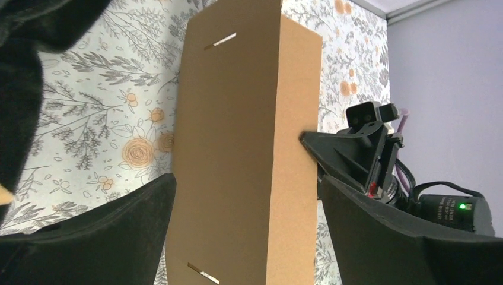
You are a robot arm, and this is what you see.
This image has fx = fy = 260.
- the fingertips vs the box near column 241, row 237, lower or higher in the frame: Higher
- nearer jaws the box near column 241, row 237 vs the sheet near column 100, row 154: The box
